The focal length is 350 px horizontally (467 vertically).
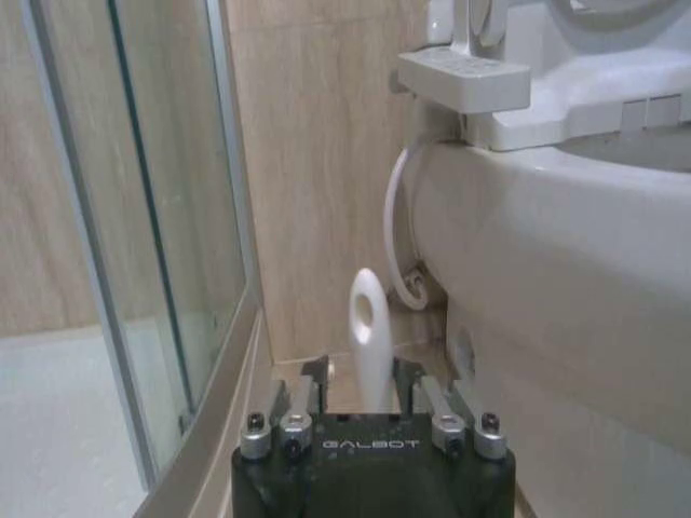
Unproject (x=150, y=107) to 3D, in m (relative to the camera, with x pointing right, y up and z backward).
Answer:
(-0.236, 0.138, -0.415)

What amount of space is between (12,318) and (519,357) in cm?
109.5

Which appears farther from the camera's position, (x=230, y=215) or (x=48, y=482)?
(x=230, y=215)

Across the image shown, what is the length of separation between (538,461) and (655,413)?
22.2 centimetres

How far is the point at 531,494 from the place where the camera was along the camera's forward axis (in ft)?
1.744

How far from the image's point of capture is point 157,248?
1.270ft

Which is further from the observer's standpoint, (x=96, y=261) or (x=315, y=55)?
(x=315, y=55)

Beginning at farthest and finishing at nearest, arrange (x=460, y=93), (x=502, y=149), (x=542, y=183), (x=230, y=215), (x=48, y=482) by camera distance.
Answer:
(x=230, y=215) → (x=48, y=482) → (x=502, y=149) → (x=542, y=183) → (x=460, y=93)

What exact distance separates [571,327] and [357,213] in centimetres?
51.1

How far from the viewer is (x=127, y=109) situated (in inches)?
14.26

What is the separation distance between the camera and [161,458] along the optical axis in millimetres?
372

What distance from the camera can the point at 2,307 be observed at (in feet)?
2.682

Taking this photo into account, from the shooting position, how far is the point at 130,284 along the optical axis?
0.355 meters

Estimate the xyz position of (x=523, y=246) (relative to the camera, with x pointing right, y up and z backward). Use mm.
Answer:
(194, 13, -388)

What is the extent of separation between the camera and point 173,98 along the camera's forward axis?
1.628 feet

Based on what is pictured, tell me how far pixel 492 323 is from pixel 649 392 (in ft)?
0.632

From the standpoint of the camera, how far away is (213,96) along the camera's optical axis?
681mm

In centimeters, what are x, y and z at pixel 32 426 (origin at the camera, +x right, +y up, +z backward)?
(-58.4, -23.0, -64.6)

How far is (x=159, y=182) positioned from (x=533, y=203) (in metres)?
0.437

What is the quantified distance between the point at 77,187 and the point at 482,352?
0.631m

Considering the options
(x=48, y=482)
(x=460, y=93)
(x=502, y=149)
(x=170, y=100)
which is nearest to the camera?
(x=460, y=93)

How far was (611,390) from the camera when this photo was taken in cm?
36.1

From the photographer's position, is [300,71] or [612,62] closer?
[612,62]
